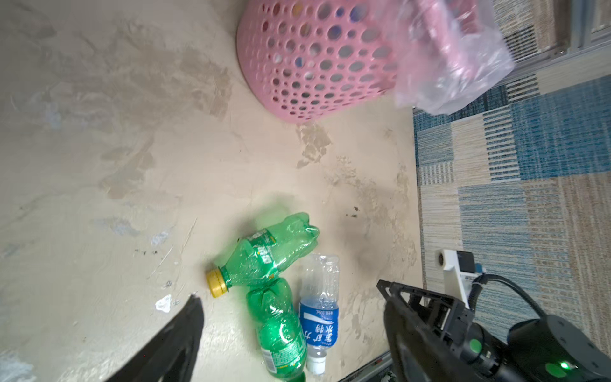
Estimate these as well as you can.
Vertical direction of the pink bin @ (317, 60) from the green bottle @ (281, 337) in the frame: up
the on-screen vertical direction for getting the green label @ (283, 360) to the pink bin @ (317, 60) is up
As seen in the photo, from the gripper the green label is off to the left.
In the image, the sideways direction away from the green bottle for the gripper is right.
For the pink bin @ (317, 60) to line up with the gripper, a person would need to move it in this view to the left.
